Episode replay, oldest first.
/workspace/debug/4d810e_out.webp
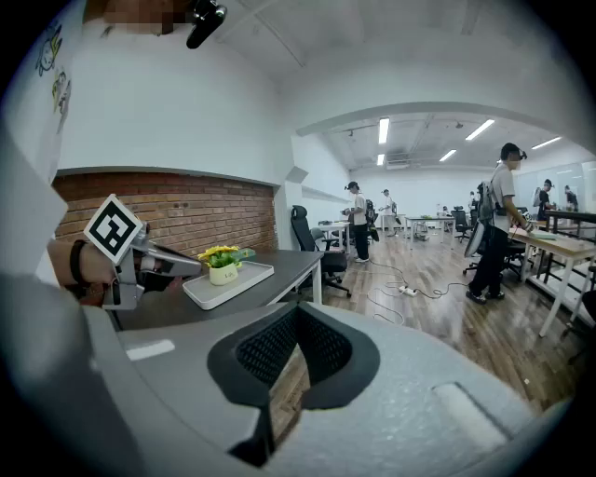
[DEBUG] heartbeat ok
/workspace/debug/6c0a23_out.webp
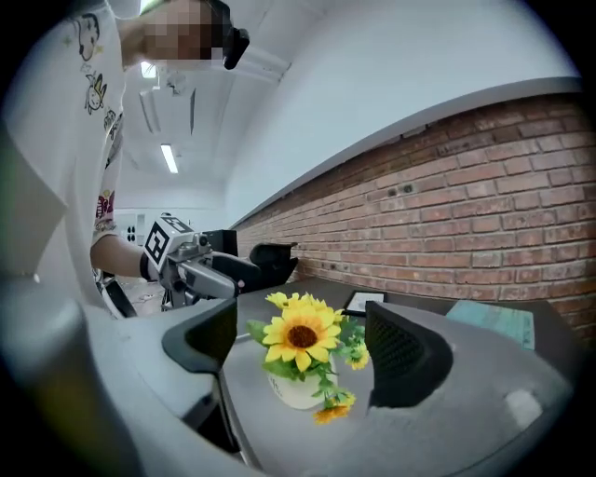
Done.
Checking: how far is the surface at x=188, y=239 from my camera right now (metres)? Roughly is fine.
That's 0.2 m.

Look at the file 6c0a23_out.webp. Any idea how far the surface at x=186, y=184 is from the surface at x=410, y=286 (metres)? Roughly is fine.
They're about 4.7 m apart.

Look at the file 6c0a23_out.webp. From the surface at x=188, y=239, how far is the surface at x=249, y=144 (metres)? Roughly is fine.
Somewhere around 2.1 m.

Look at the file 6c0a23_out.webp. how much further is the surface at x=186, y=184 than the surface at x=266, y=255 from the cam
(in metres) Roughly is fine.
The surface at x=186, y=184 is 2.3 m farther back.

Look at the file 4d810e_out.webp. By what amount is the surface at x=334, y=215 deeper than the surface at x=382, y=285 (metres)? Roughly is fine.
2.2 m more distance.

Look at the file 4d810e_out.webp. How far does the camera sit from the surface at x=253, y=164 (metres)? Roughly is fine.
The camera is 1.3 m from the surface at x=253, y=164.

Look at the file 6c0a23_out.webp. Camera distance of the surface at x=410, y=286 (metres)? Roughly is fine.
The depth is 0.5 m.

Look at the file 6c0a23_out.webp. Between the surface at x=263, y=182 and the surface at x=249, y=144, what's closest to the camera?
I'd say the surface at x=263, y=182.

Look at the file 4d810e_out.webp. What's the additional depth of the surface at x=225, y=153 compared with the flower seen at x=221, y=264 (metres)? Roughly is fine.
About 0.4 m.

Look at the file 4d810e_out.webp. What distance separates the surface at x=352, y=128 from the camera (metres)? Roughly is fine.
It's roughly 2.7 m from the lens.

